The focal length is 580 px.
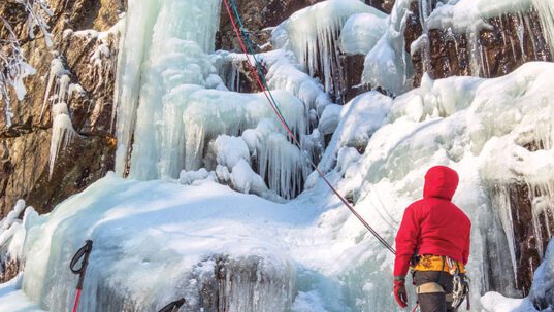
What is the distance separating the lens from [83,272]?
4.22m

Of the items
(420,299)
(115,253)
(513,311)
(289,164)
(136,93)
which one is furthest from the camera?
(136,93)

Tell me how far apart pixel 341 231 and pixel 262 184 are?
1536 millimetres

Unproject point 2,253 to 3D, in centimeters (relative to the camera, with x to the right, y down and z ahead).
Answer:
(-421, 150, 895)

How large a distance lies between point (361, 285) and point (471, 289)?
36.2 inches

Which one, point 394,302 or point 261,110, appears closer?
point 394,302

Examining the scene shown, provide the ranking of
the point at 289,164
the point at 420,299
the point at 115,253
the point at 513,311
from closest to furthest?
the point at 420,299 → the point at 513,311 → the point at 115,253 → the point at 289,164

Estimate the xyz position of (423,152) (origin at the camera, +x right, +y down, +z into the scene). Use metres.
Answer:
(1.38, -0.03, 5.47)

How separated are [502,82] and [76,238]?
14.7 feet

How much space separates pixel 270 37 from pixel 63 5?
4.09 meters

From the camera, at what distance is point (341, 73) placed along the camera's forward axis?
7.99m

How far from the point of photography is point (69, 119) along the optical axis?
9428 millimetres

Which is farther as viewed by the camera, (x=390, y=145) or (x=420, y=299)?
(x=390, y=145)

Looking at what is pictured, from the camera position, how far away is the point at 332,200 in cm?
660

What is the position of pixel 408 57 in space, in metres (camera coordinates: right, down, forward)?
(1.56, -1.18, 6.89)

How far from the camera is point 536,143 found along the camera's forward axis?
472 cm

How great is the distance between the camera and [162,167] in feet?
25.4

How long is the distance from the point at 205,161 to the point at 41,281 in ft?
7.88

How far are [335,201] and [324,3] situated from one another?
325cm

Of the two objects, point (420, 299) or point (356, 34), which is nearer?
point (420, 299)

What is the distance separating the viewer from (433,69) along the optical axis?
6.40 m

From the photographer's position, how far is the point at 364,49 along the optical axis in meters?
7.85

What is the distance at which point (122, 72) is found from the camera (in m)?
9.19
